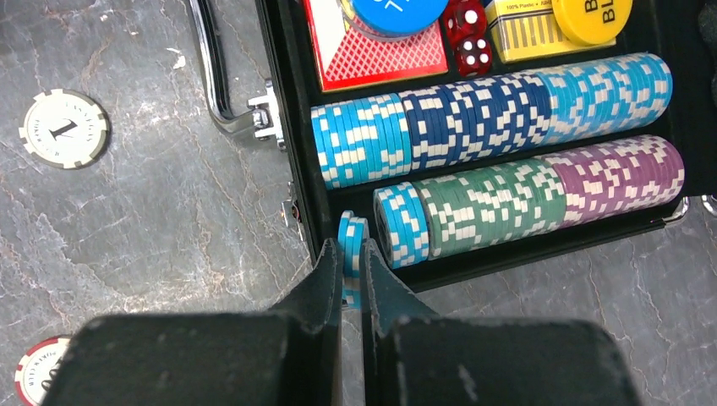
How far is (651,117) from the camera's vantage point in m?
0.187

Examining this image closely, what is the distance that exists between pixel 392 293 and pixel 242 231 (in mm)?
131

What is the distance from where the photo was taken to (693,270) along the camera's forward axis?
24.0 cm

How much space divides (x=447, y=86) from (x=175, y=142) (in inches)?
5.61

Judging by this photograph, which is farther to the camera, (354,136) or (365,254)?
(354,136)

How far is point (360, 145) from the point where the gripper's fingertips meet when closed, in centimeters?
4.4

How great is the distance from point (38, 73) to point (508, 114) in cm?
23.2

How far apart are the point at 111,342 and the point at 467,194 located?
15.5 centimetres

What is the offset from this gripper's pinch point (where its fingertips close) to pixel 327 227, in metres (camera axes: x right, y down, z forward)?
(-0.012, -0.006, 0.015)

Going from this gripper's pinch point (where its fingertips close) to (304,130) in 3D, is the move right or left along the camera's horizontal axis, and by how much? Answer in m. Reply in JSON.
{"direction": "left", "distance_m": 0.022}

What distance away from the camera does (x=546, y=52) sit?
19.1 centimetres

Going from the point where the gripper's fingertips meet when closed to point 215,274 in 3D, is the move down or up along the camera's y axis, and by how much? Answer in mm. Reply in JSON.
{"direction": "down", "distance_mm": 21}

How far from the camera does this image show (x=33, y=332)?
18.5 cm

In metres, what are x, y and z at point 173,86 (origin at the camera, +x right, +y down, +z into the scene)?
(-0.097, -0.062, 0.192)

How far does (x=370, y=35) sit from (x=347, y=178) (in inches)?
2.75

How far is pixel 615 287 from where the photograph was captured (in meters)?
0.232

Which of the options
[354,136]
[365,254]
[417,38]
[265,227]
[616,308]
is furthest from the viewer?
[616,308]

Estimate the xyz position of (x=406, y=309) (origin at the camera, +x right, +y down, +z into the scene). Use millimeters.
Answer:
(11, 23, 80)

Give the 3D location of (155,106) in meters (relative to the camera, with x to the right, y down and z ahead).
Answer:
(-0.106, -0.051, 0.191)

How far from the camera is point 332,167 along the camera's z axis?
0.160m

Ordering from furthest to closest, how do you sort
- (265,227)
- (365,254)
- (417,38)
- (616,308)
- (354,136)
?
(616,308)
(265,227)
(417,38)
(354,136)
(365,254)

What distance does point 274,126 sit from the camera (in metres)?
0.165

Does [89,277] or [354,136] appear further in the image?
[89,277]

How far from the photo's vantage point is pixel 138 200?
0.625 feet

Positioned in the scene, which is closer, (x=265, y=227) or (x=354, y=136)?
(x=354, y=136)

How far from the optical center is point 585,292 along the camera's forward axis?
0.751 feet

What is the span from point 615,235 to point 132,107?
0.264 m
